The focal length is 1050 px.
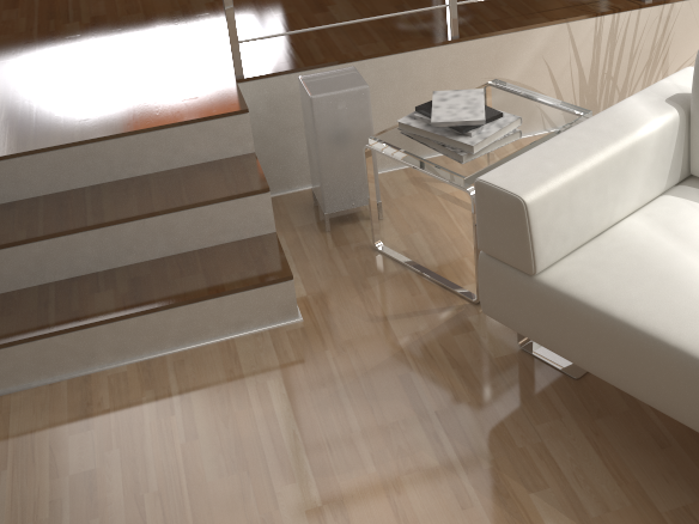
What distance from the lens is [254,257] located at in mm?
3060

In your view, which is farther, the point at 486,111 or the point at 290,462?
the point at 486,111

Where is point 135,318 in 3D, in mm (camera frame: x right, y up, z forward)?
(-569, -145, 2906)

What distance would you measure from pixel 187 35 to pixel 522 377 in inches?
74.3

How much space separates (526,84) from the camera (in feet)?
12.2

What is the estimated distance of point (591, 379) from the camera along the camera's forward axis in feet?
8.83

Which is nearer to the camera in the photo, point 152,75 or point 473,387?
point 473,387

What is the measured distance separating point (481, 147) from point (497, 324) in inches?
19.2

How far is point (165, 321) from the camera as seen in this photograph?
2934mm

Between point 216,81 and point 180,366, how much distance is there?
992 millimetres

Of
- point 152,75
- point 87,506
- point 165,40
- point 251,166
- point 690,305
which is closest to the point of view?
point 690,305

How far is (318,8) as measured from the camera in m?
3.94

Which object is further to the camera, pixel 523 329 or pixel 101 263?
pixel 101 263

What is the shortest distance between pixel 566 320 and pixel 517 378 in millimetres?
379

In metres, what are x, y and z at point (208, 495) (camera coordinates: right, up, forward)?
(-0.32, -0.52, 2.52)

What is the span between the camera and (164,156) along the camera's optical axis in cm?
323

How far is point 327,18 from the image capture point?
3.84 meters

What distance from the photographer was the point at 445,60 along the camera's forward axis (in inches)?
141

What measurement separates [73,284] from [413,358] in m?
0.98

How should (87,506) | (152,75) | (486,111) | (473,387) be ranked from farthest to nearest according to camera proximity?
1. (152,75)
2. (486,111)
3. (473,387)
4. (87,506)

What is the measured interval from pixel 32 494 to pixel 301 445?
62cm

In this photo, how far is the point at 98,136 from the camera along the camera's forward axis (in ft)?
10.3

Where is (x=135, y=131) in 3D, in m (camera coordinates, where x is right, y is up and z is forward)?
(-0.64, 0.39, 3.16)
